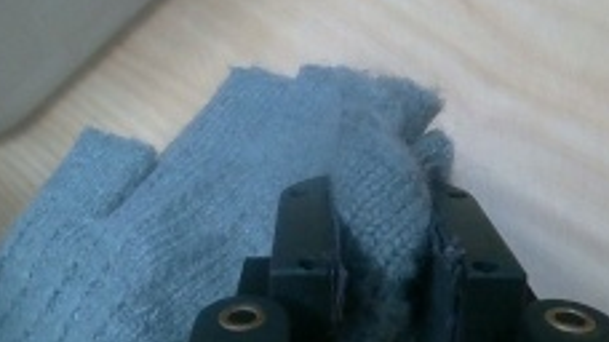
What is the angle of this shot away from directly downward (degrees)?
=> 34
